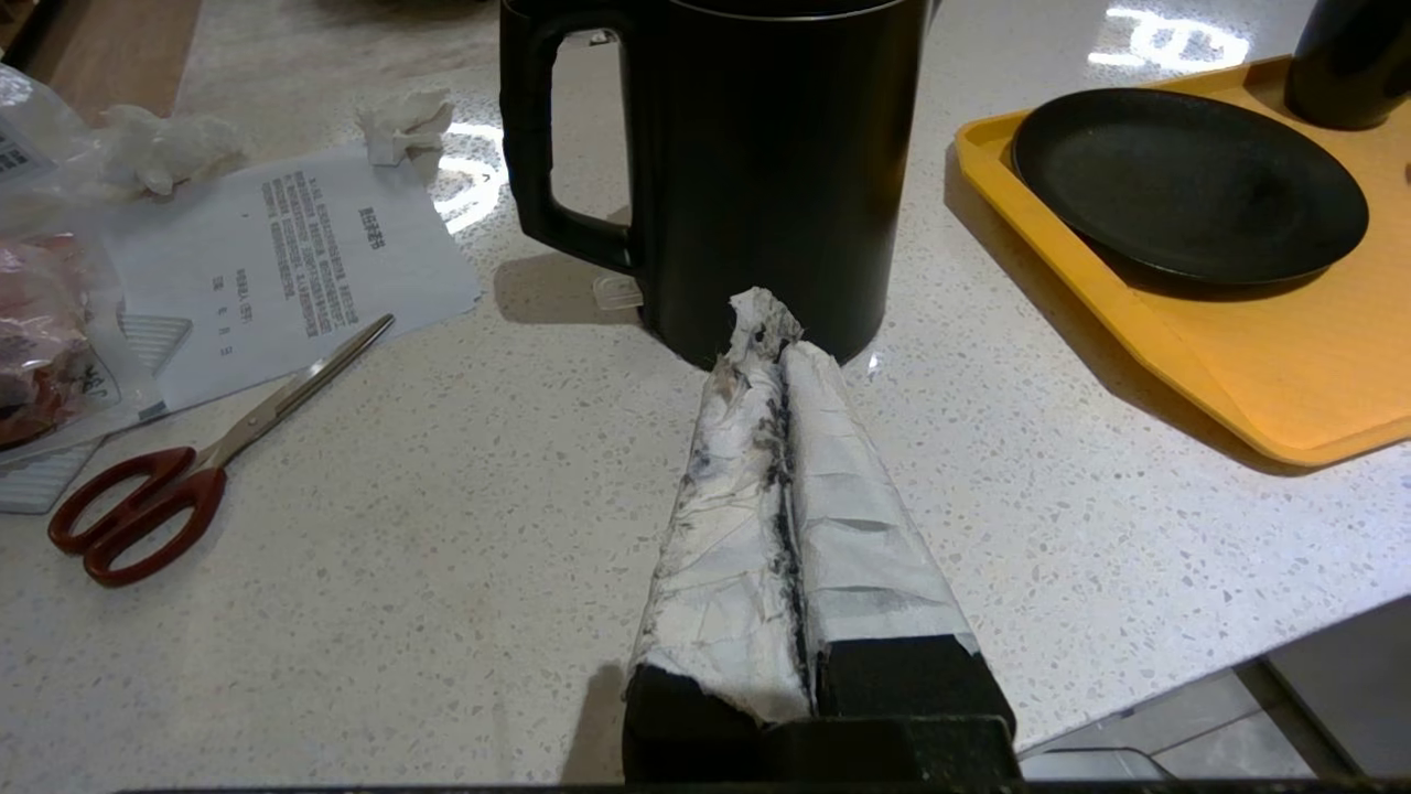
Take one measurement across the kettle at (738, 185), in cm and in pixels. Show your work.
Real span ≈ 17.3 cm
Endpoints: (510, 185), (903, 185)
Span in the image = 903 - 510 = 393 px
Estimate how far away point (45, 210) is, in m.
0.46
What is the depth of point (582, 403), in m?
0.37
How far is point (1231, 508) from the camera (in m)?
0.32
